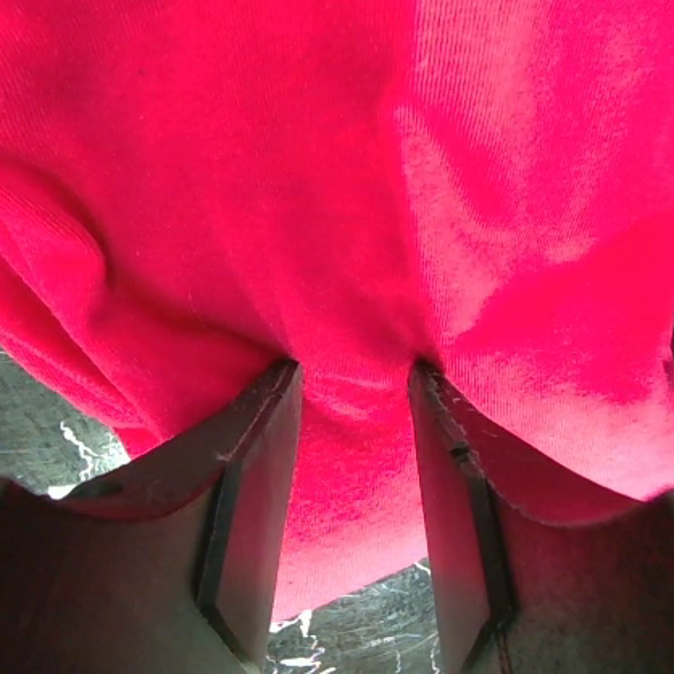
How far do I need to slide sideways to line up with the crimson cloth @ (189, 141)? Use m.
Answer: 0.027 left
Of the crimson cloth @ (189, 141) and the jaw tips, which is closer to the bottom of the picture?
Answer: the jaw tips
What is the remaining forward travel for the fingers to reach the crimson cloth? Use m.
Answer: 0.008
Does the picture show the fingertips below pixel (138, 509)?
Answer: no
